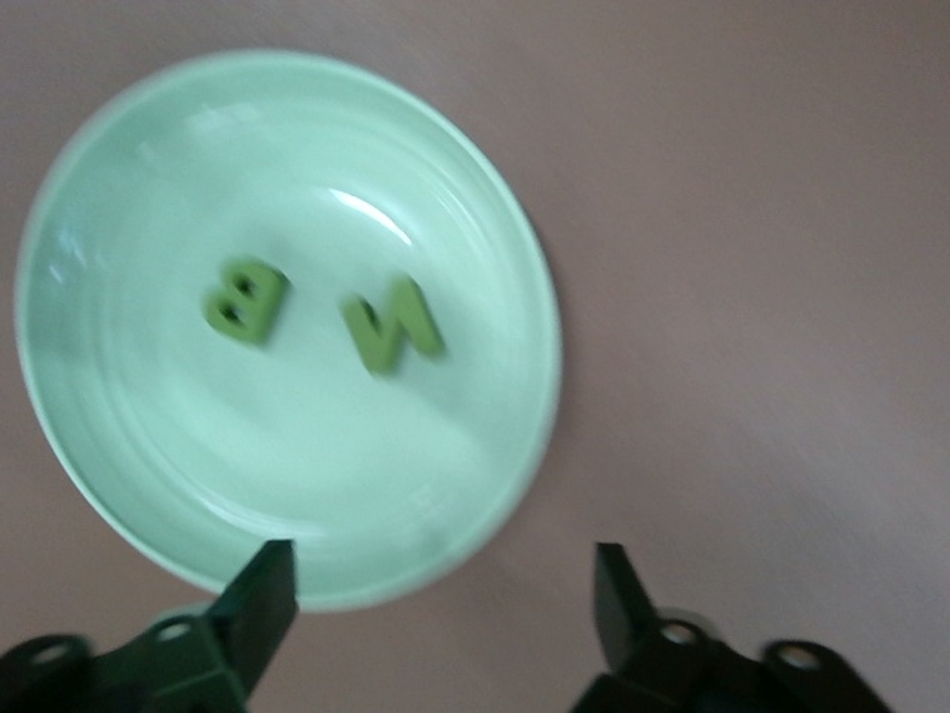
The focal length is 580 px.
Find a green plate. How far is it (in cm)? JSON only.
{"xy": [104, 490], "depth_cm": 22.5}
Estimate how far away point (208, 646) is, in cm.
10.3
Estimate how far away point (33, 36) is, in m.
0.22
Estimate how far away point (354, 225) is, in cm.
21.6
